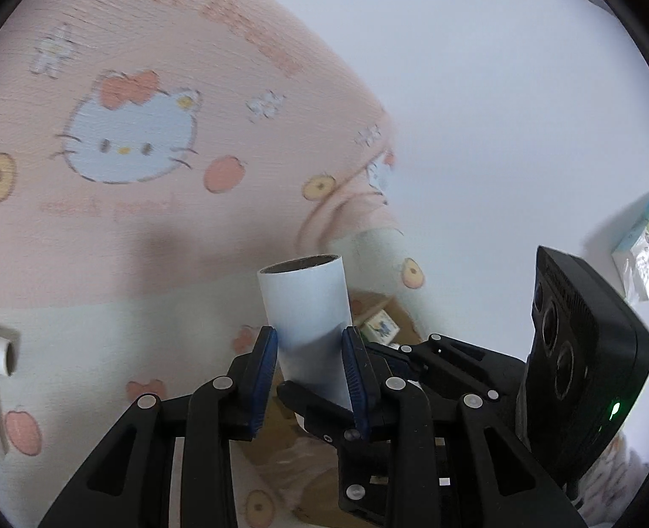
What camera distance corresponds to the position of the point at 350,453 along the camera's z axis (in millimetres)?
76

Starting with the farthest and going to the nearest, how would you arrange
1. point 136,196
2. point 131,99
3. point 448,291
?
point 448,291, point 136,196, point 131,99

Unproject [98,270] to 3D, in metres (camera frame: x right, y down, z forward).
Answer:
(-0.308, 0.007, 0.256)

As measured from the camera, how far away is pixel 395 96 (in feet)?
1.52

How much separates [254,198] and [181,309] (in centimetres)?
22.2

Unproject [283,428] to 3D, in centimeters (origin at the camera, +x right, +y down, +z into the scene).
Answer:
(-3.7, 15.5, 20.9)

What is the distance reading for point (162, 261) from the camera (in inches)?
13.58

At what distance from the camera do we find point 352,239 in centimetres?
49.8

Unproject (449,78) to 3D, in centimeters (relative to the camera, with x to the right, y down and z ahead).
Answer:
(27.7, -40.7, 41.6)

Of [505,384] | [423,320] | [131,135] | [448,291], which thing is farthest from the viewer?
[448,291]

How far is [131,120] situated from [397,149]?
1.765ft

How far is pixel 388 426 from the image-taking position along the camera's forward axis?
0.06 metres

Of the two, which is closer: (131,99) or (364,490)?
(364,490)

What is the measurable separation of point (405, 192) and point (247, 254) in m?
0.38

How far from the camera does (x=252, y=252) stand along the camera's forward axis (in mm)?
492

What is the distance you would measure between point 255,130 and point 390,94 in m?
0.31

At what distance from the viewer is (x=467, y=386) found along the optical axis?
10.8 cm

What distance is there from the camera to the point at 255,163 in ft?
1.27

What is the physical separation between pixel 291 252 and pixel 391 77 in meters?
0.44

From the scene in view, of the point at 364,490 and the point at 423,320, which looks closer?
the point at 364,490

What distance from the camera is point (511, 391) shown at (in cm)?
9.7

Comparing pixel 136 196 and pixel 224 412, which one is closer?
pixel 224 412

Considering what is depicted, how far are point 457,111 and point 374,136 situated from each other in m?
0.21
